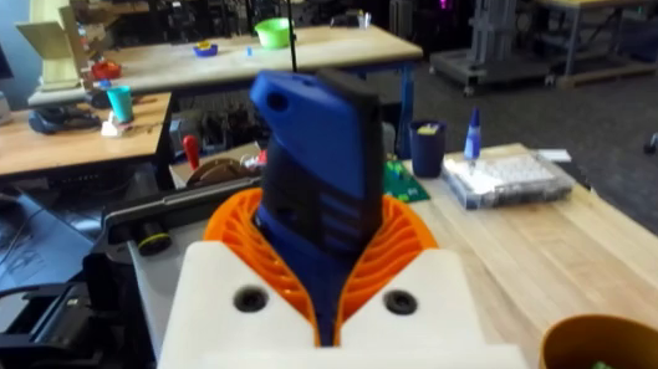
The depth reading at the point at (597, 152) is 280 cm.
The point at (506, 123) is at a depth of 326 cm.
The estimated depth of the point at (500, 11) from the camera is 377 cm.
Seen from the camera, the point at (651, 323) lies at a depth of 56 cm.
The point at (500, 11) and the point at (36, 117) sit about 351 cm from each other.
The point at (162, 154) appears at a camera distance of 146 cm.
